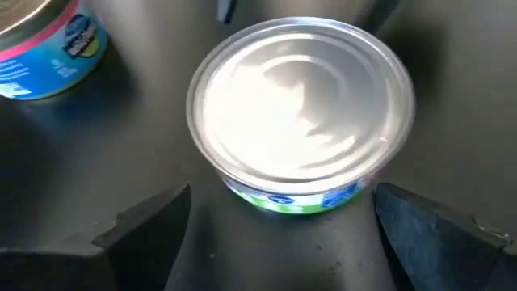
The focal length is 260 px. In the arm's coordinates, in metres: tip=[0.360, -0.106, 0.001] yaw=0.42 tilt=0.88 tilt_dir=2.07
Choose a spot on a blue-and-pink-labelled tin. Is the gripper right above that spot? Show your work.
Blue-and-pink-labelled tin: pixel (52, 33)
Where the gripper would land: (284, 193)
Gap right in the image ~ -0.123 m
Gap up in the image ~ 0.087 m
Image right, in the arm's axes = (cos(yaw), sin(yaw)) = (cos(0.42), sin(0.42)) = (0.913, 0.408)
Image up, in the arm's axes = (-sin(yaw), cos(yaw)) = (-0.408, 0.913)
Move = gap right * image right + gap up * image up = -0.123 * (0.913, 0.408) + 0.087 * (-0.408, 0.913) = (-0.148, 0.029) m
Target = tip + move = (0.360, -0.106) + (-0.148, 0.029) = (0.212, -0.077) m
Length of the move = sqrt((-0.148)**2 + 0.029**2) = 0.151 m
Lined up (within 0.02 m)? 0.151 >= 0.02, so no
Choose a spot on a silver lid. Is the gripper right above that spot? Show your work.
Silver lid: pixel (300, 101)
Where the gripper would land: (284, 193)
Gap right in the image ~ 0.007 m
Gap up in the image ~ 0.023 m
Image right, in the arm's axes = (cos(yaw), sin(yaw)) = (cos(0.42), sin(0.42)) = (0.913, 0.408)
Image up, in the arm's axes = (-sin(yaw), cos(yaw)) = (-0.408, 0.913)
Move = gap right * image right + gap up * image up = 0.007 * (0.913, 0.408) + 0.023 * (-0.408, 0.913) = (-0.003, 0.024) m
Target = tip + move = (0.360, -0.106) + (-0.003, 0.024) = (0.357, -0.082) m
Length of the move = sqrt((-0.003)**2 + 0.024**2) = 0.024 m
Lined up (within 0.02 m)? 0.024 >= 0.02, so no
